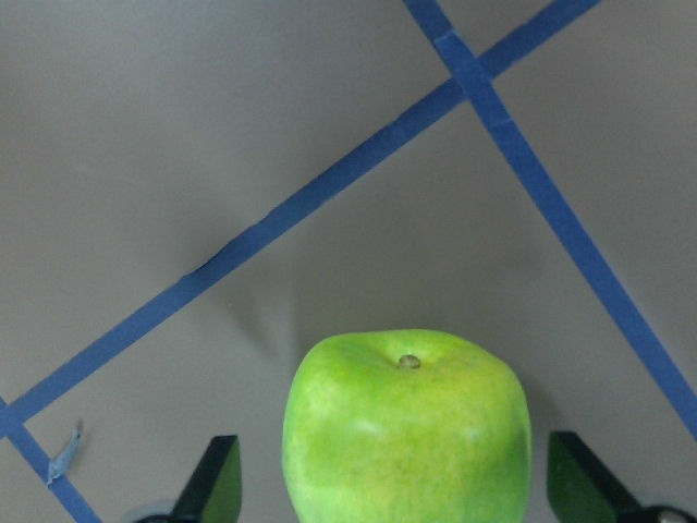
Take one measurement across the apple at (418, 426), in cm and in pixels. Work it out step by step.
Physical size ≈ 7.4 cm
Edges: (283, 426), (529, 426)
Size in the image = 529 - 283 = 246 px
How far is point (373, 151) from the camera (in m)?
0.192
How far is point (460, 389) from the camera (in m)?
0.141
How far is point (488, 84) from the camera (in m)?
0.186
